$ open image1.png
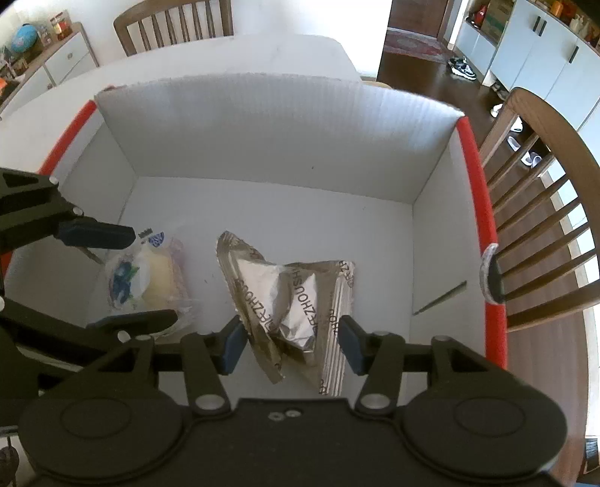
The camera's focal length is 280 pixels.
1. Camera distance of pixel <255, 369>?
17 cm
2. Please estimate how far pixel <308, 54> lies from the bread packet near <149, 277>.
38 cm
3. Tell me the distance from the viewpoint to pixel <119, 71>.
36 cm
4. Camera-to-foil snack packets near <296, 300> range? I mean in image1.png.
13 cm
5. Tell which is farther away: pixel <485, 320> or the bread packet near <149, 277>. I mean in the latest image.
the bread packet near <149, 277>
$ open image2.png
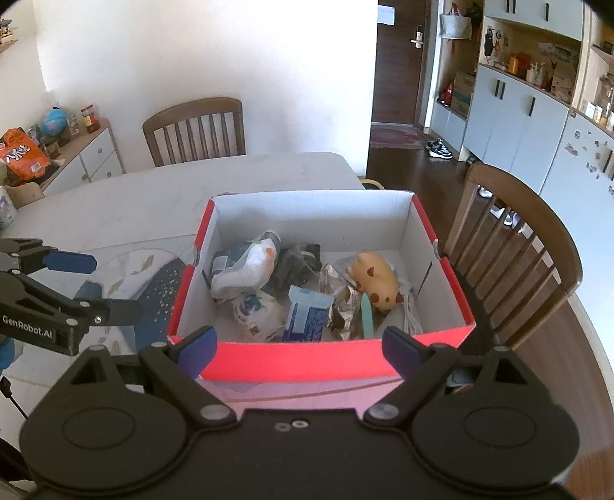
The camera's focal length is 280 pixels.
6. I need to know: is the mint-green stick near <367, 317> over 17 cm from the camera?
yep
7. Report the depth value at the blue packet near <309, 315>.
29 cm
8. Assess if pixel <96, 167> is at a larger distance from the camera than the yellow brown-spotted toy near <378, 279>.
yep
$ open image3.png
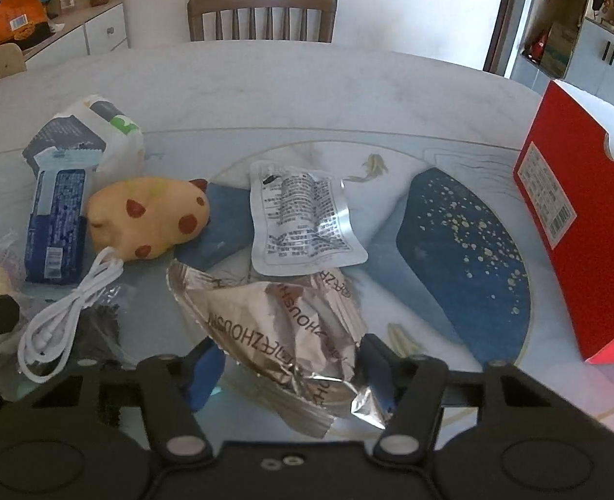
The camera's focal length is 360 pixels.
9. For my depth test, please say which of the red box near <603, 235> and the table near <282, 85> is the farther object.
the table
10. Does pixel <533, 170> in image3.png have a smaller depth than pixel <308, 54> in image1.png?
yep
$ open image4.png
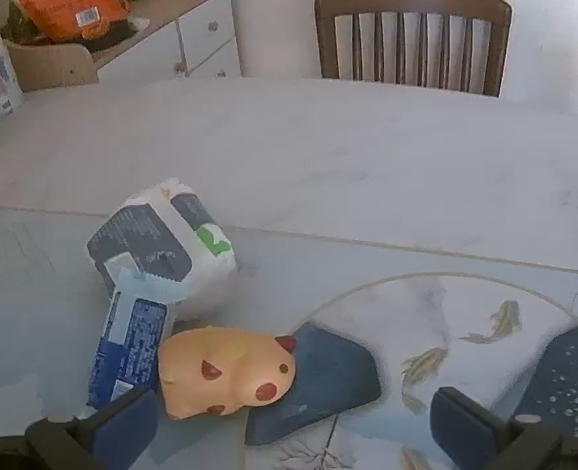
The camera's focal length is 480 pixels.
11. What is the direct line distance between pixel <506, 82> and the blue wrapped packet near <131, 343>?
112 cm
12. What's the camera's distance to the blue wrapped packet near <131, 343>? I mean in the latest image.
26 cm
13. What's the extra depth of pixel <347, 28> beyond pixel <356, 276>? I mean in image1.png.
66 cm
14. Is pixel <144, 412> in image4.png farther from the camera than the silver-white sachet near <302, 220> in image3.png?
nope
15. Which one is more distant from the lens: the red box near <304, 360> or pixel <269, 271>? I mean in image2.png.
pixel <269, 271>
